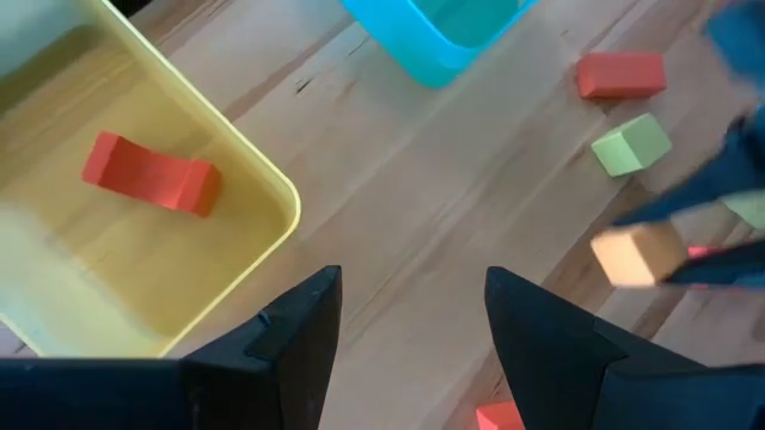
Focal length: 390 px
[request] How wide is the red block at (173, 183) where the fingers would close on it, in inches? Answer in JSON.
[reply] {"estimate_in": 1.1}
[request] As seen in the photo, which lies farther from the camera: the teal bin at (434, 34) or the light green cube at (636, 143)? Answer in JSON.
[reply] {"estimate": "light green cube"}
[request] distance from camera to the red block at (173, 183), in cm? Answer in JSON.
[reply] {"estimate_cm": 21.7}
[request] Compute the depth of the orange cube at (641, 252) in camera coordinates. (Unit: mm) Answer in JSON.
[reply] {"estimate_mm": 218}
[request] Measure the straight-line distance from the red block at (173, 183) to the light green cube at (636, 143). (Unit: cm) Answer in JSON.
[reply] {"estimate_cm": 29.5}
